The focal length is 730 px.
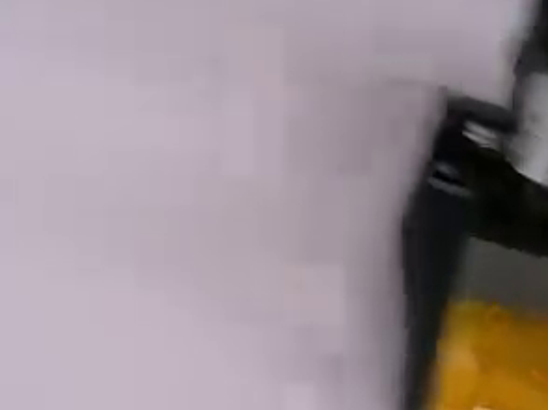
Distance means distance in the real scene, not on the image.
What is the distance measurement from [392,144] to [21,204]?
0.156 meters

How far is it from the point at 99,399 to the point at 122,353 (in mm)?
18

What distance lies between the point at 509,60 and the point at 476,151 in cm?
16.2

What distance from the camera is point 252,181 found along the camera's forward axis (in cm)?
30.0

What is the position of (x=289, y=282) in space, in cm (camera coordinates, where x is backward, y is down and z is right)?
(-27.0, 2.9, 0.6)

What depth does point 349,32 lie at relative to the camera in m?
0.362

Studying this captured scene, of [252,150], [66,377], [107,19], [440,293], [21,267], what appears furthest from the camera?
[107,19]

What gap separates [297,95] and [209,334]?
0.416 feet

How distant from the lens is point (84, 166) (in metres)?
0.304

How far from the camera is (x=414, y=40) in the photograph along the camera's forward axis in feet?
1.179

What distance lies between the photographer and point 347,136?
31.7 centimetres

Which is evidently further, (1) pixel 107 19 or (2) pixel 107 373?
(1) pixel 107 19

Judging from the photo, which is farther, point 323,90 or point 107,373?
point 323,90

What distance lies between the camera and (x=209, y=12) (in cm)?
37.0

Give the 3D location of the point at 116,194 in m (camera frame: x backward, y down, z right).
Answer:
(-0.295, -0.004, -0.064)

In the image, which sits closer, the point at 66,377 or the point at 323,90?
the point at 66,377

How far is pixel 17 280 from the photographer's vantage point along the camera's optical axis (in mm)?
268

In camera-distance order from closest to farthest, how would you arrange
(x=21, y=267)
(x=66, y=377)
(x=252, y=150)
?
(x=66, y=377)
(x=21, y=267)
(x=252, y=150)

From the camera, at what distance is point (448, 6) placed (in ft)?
1.236

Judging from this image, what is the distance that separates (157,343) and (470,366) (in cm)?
10.8

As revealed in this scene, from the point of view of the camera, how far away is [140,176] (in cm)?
30.1

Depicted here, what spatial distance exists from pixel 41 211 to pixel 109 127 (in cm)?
5.1

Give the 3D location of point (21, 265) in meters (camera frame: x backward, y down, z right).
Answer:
(-0.273, 0.023, -0.095)
